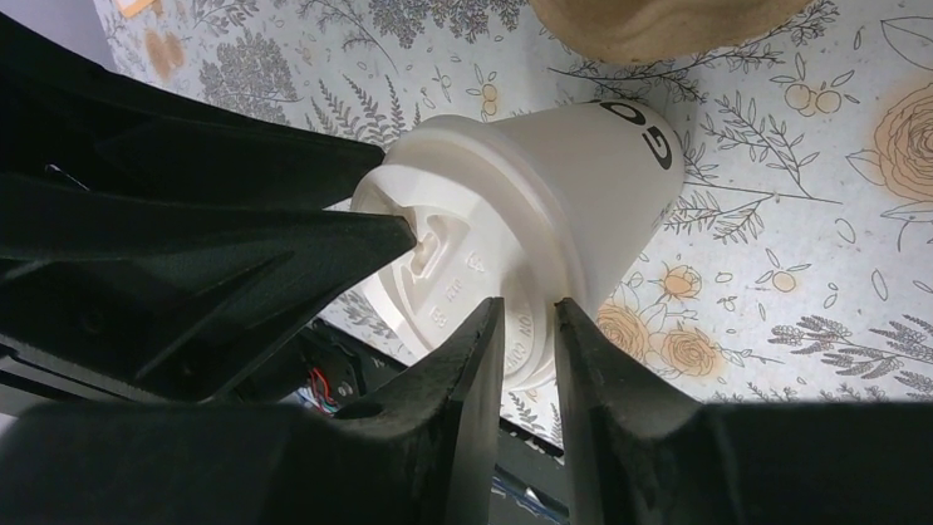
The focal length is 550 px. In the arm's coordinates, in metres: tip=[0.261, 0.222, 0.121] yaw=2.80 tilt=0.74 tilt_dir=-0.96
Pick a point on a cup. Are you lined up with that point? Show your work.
Cup: pixel (533, 196)
Going straight down, the gripper lands at: (529, 304)
Gap right in the picture ≈ -0.003 m
Gap up in the picture ≈ 0.030 m
Picture right, in the arm's axes = (cos(yaw), sin(yaw)) = (cos(2.80), sin(2.80)) = (-0.942, 0.335)
Picture up, in the arm's axes = (-sin(yaw), cos(yaw)) = (-0.335, -0.942)
Move = gap right * picture right + gap up * picture up = -0.003 * (-0.942, 0.335) + 0.030 * (-0.335, -0.942) = (-0.007, -0.029) m
Goal = tip + move = (0.261, 0.222) + (-0.007, -0.029) = (0.254, 0.193) m
Length of the move = sqrt((-0.007)^2 + (-0.029)^2) = 0.030 m
Lined up (within 0.02 m)? 0.030 >= 0.02, so no
